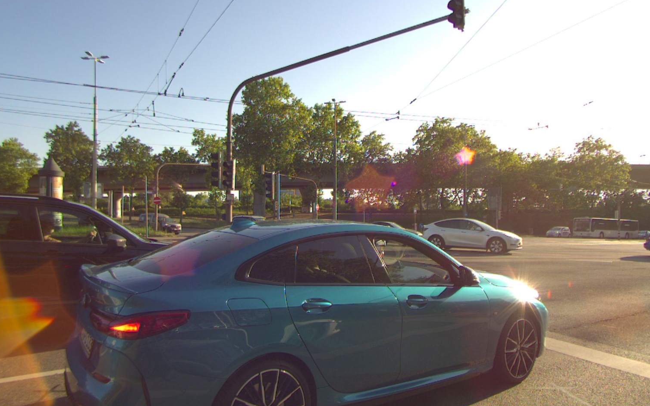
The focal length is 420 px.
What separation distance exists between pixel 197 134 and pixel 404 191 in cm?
3661

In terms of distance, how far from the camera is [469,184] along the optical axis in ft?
224

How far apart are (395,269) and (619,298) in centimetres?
660

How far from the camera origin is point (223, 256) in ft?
8.37

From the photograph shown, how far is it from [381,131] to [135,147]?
144 feet

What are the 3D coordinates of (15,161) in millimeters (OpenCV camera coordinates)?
(-54058, -6991, 70794)

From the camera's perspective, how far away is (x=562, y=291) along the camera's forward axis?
29.8 ft

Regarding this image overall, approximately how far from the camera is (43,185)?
95.3 feet

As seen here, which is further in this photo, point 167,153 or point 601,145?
point 601,145

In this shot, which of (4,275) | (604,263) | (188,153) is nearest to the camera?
(4,275)

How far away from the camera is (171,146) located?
190ft

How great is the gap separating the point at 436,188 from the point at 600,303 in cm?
6317

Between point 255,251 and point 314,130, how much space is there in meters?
52.4

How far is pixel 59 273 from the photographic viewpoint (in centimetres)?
452

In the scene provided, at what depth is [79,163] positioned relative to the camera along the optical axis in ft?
242

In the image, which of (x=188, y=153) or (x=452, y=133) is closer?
(x=188, y=153)

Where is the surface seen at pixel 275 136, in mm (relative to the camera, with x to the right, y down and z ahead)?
(-5781, -7331, 48918)

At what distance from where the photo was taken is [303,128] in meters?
49.2

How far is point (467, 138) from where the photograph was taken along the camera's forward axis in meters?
70.4

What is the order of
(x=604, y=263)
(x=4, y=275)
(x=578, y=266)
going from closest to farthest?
(x=4, y=275)
(x=578, y=266)
(x=604, y=263)

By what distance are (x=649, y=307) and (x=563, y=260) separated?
8166mm

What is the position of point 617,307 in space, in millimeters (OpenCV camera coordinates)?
(4922, 1711, 7491)

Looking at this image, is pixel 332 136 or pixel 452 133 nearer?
pixel 332 136
